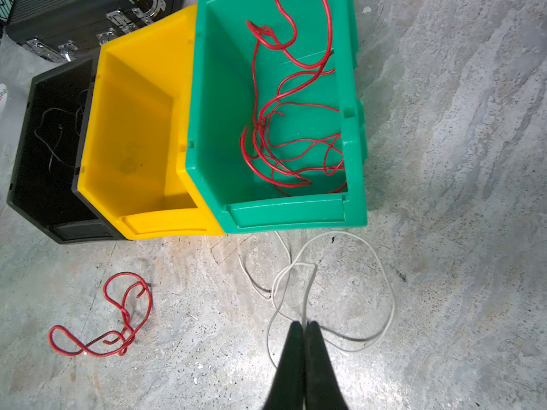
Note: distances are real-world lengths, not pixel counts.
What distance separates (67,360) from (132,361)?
0.110 m

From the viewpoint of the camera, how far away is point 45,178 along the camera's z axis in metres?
0.300

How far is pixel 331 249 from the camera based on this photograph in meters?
0.194

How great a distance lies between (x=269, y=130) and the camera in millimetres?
236

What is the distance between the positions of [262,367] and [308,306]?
65 mm

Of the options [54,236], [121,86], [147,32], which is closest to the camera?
[147,32]

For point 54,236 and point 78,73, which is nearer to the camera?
point 78,73

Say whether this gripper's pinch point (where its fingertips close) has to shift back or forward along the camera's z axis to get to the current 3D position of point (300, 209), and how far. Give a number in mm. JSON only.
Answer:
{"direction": "forward", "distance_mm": 74}

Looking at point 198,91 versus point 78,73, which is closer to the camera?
point 198,91

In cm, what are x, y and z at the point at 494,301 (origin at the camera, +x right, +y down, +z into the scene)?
(15.1, 6.2, 13.9)

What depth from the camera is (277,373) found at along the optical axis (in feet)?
0.221

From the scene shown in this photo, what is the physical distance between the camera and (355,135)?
0.401 ft

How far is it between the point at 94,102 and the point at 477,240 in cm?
34.4

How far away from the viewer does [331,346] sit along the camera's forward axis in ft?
0.601

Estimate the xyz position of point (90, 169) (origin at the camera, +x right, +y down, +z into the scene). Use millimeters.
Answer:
(-158, -29, 226)

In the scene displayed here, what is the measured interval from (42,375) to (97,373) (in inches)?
4.08

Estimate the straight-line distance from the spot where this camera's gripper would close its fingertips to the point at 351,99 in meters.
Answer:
0.115

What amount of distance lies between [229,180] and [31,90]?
274 millimetres

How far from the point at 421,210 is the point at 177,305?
0.829ft

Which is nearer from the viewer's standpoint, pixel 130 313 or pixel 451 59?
pixel 451 59

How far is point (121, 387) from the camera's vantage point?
27.6cm

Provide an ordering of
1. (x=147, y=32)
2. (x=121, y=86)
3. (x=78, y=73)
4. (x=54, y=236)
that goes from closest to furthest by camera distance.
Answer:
1. (x=147, y=32)
2. (x=121, y=86)
3. (x=78, y=73)
4. (x=54, y=236)

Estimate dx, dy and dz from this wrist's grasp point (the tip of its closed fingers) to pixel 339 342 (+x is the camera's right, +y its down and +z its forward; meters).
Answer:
(0.042, 0.054, 0.086)

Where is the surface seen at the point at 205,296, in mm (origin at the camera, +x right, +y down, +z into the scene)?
(-66, 87, 246)

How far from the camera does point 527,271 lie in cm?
13.2

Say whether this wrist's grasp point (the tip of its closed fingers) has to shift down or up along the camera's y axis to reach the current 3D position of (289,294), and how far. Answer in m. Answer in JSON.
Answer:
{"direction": "down", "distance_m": 0.025}

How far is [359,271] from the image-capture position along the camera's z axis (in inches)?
7.14
